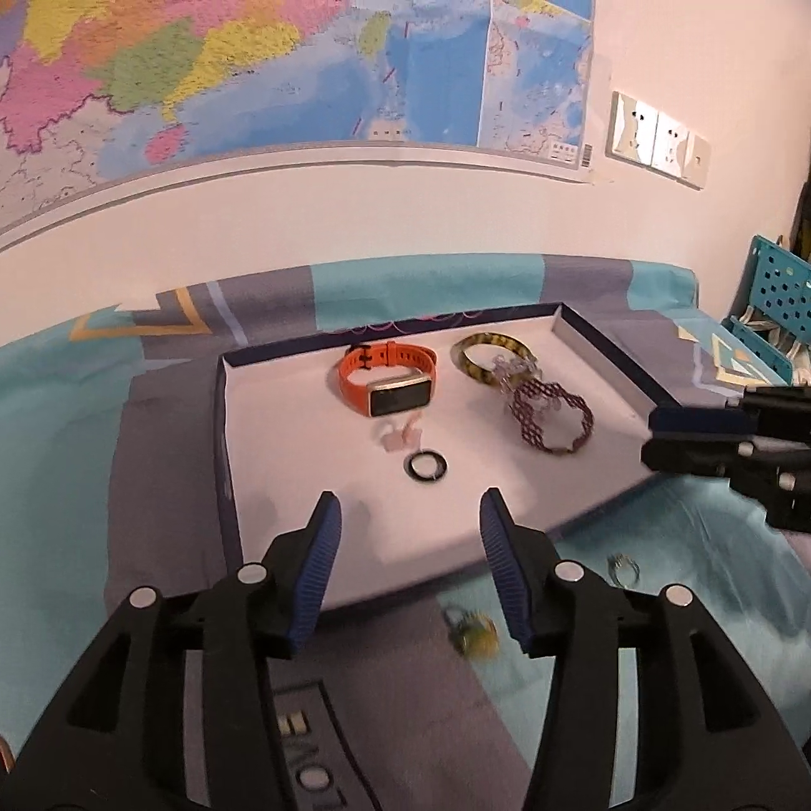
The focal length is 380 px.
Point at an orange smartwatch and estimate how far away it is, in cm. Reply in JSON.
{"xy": [403, 392], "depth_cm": 24.1}
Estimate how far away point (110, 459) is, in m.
0.20
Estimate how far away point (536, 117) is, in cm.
29.4
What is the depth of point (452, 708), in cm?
12.3
